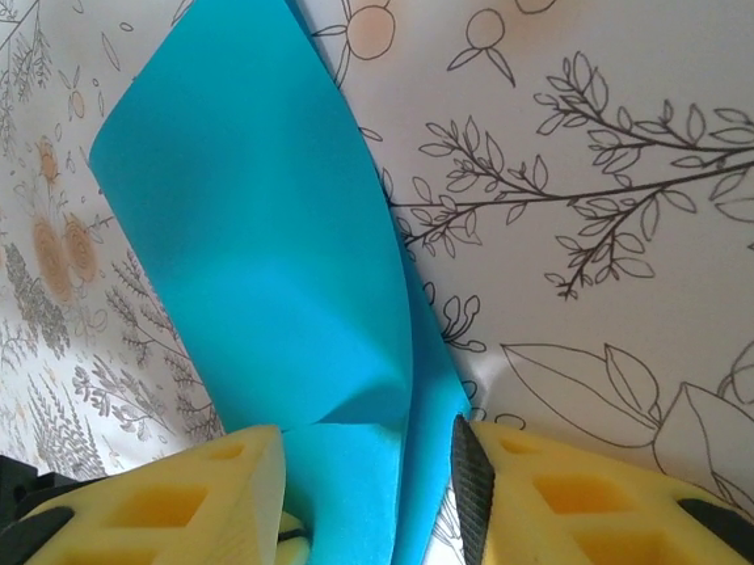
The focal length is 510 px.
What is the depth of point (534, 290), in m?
0.083
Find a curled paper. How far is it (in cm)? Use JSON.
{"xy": [243, 198], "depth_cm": 12.4}
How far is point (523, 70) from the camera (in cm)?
7.5
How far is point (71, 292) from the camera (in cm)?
23.5
